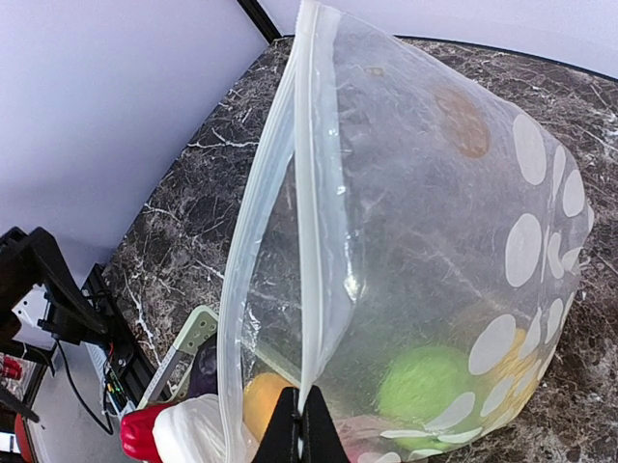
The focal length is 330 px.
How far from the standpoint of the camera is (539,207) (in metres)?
0.141

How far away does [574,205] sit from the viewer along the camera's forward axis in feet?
0.524

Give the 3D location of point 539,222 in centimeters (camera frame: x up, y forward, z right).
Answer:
(0.5, 14.1, 12.4)

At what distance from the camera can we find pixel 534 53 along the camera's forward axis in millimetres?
376

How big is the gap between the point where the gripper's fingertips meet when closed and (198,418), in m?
0.161

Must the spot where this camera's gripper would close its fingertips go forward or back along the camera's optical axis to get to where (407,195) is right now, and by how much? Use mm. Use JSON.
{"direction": "forward", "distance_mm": 20}

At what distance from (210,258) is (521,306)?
43.6 cm

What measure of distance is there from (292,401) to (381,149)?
85mm

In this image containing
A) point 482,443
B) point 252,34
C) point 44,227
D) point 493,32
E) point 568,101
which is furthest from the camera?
point 252,34

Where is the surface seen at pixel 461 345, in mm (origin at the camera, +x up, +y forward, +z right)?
(-48, 124, 69)

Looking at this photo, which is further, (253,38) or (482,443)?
(253,38)

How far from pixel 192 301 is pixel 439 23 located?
2.018 feet

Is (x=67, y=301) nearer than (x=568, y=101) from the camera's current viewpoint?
Yes

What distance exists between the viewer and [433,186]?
11.7 cm

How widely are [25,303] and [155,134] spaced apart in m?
0.454

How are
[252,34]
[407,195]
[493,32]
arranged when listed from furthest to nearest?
1. [252,34]
2. [493,32]
3. [407,195]

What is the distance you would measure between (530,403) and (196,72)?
83.8 centimetres

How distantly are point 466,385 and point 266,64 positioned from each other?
0.737 metres

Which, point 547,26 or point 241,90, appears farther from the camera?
point 241,90

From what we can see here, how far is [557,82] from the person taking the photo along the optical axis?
33.3 centimetres

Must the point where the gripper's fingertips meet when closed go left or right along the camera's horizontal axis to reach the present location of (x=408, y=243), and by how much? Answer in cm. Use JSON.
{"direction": "right", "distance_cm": 3.9}

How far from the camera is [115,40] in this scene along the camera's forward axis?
1.723 feet

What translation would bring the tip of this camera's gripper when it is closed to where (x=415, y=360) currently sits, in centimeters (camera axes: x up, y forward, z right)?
(0.1, 2.7, 4.6)

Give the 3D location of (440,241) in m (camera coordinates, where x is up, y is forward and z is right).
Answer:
(-0.003, 0.119, 0.054)

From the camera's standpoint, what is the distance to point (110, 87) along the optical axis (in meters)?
0.562

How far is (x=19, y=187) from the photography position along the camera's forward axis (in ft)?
1.614

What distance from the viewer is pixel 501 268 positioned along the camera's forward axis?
13.0 centimetres
